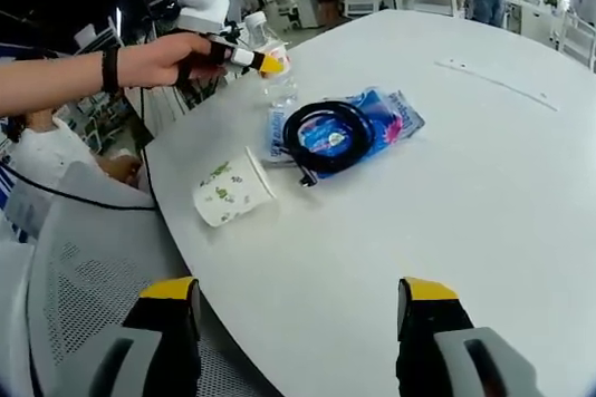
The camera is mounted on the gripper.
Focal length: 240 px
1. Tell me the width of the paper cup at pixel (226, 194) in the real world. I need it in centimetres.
5.6 cm.
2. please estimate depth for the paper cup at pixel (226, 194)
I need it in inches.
9.3 in.
